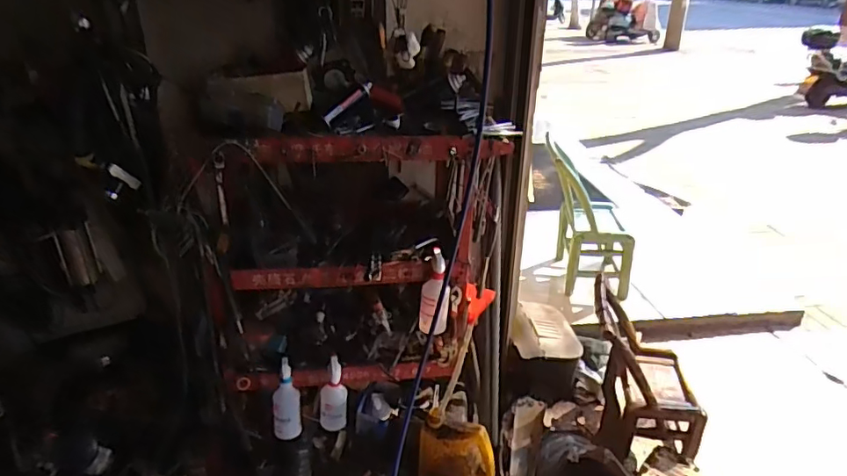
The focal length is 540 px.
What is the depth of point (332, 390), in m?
1.444
